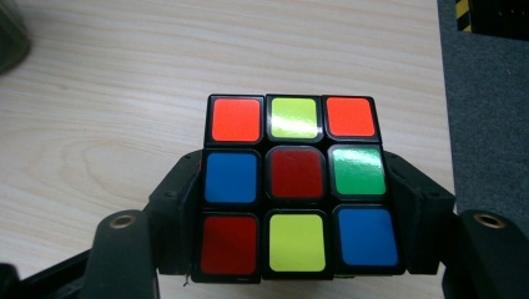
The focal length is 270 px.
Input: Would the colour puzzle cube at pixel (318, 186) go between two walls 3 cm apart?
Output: No
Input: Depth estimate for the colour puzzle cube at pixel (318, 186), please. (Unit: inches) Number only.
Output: 3.1
